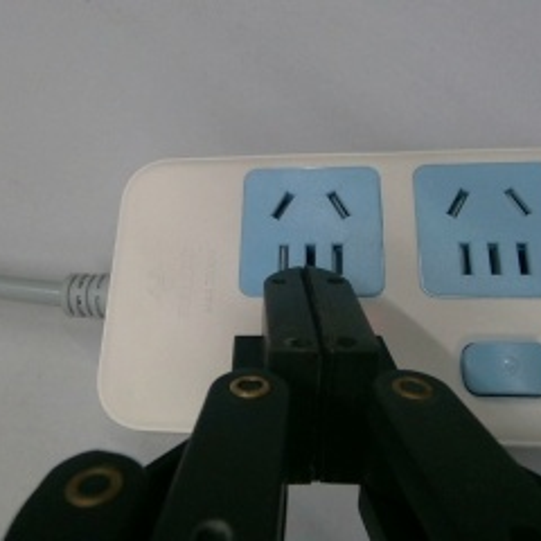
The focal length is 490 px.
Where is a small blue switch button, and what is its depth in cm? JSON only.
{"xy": [506, 368], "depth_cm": 10.1}
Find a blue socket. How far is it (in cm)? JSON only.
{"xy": [312, 228], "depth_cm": 11.7}
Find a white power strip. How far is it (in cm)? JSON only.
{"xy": [170, 294], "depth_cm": 11.7}
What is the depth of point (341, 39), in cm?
16.7
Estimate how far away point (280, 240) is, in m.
0.117
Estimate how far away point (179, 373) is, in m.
0.111
